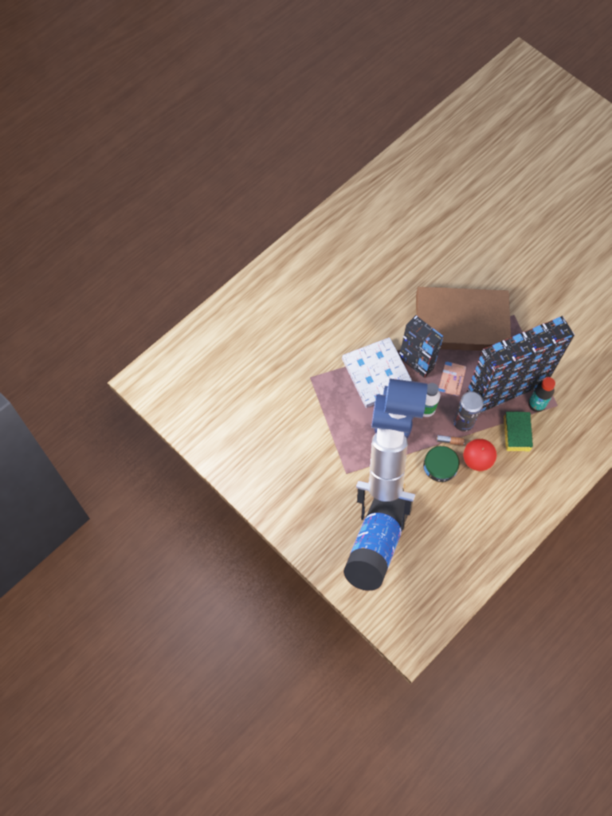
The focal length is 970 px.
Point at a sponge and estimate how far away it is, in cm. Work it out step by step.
Pixel: (518, 431)
Edge pixels: (517, 412), (519, 450)
Apparent span = √((519 − 517)² + (450 − 412)²) = 38 px
Physical span ≈ 9.7 cm
Depth = focal length × physical span ÷ apparent span = 970 × 9.7 ÷ 38 = 247.6 cm
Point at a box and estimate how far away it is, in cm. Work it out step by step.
Pixel: (374, 369)
Edge pixels: (353, 382), (400, 359)
Apparent span = √((400 − 353)² + (382 − 359)²) = 52 px
Physical span ≈ 13.6 cm
Depth = focal length × physical span ÷ apparent span = 970 × 13.6 ÷ 52 = 253.7 cm
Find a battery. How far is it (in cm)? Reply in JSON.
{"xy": [450, 440], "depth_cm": 238.7}
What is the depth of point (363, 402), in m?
2.439
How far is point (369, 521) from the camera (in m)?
2.165
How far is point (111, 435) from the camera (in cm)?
313.4
